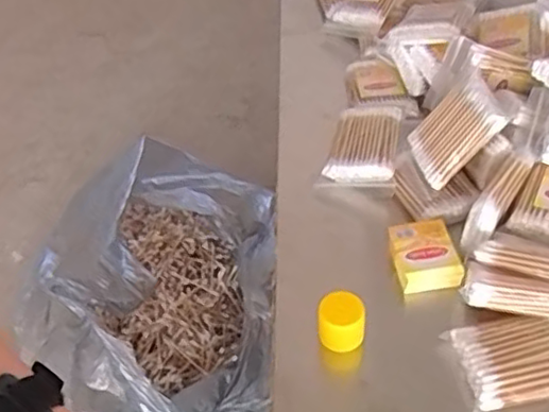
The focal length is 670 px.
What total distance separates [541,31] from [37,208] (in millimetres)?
941

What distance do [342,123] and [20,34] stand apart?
140.2 cm

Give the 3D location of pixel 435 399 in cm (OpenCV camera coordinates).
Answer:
(10.0, 12.1, 42.3)

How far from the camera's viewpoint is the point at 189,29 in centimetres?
166.3

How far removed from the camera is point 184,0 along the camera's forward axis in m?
1.790

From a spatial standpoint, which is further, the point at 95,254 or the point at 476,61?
the point at 95,254

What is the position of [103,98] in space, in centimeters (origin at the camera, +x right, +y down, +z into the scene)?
(-37.5, -23.6, 145.7)

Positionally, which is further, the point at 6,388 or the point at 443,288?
the point at 443,288

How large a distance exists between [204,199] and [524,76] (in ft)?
1.816

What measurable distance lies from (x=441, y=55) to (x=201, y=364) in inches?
20.04

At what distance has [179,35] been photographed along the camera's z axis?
1647mm

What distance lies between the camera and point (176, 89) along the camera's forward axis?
4.852 ft

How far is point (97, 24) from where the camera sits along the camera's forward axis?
1695 millimetres

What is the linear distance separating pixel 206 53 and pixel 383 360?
1.222 meters

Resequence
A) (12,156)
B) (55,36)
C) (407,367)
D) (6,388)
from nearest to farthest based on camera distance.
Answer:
(6,388) → (407,367) → (12,156) → (55,36)

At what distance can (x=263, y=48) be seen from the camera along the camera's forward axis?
1.482 metres

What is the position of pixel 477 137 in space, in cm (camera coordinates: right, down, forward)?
(14.5, -4.9, 48.9)

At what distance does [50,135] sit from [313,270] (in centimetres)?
103.6

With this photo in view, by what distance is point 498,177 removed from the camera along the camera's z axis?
1.626 ft

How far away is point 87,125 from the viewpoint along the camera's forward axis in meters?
1.393

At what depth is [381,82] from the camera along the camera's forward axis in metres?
0.606

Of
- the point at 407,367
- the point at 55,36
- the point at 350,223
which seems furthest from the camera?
the point at 55,36

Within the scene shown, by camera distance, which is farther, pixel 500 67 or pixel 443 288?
pixel 500 67
